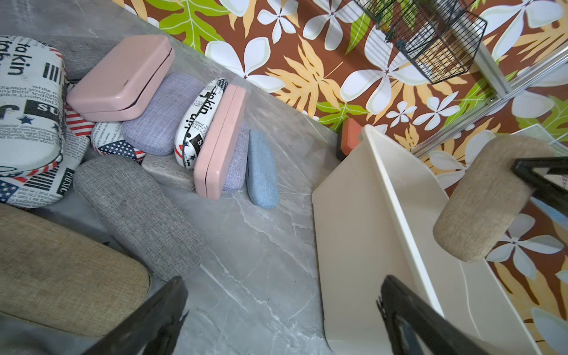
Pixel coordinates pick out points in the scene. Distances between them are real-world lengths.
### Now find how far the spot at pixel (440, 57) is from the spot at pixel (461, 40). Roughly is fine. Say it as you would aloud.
Two inches.

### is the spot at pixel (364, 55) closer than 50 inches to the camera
Yes.

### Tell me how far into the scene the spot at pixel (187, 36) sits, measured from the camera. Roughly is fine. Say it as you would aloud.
Twenty inches.

